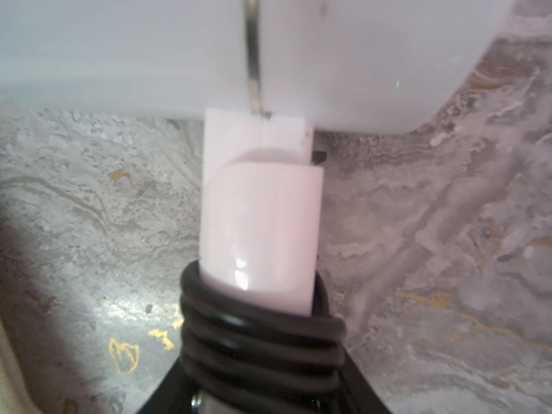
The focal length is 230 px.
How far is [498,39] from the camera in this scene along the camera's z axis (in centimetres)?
10.5

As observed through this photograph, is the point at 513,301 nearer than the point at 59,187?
No

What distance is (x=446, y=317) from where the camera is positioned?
0.112m

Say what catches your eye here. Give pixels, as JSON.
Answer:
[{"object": "handle", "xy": [259, 215]}]

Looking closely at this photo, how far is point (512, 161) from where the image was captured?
10.9 centimetres

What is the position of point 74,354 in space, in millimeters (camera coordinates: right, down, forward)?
(-91, 62, 99)

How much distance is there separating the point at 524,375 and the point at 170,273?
168 mm

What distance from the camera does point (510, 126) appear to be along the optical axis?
0.354 feet

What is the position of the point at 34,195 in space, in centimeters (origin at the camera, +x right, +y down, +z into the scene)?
(-10.4, -0.5, 9.3)

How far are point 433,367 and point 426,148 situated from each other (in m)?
0.093

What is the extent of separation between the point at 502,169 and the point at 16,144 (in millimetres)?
211

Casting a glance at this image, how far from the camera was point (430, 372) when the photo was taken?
0.371ft

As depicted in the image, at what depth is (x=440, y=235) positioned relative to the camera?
109 mm

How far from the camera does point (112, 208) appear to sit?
0.096m

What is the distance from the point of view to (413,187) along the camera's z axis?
106 mm

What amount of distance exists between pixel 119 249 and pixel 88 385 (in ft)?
0.199
